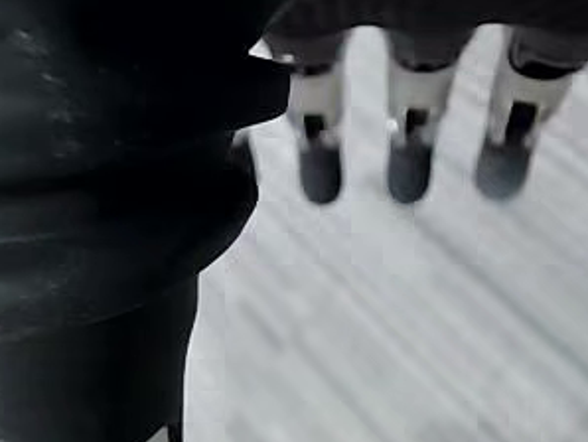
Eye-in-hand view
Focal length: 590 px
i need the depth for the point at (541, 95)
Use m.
0.154
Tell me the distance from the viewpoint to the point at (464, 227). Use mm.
612
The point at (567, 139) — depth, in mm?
574
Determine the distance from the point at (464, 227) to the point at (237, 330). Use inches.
12.1
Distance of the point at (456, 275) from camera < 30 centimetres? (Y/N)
N.
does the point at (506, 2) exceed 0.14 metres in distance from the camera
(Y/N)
N.
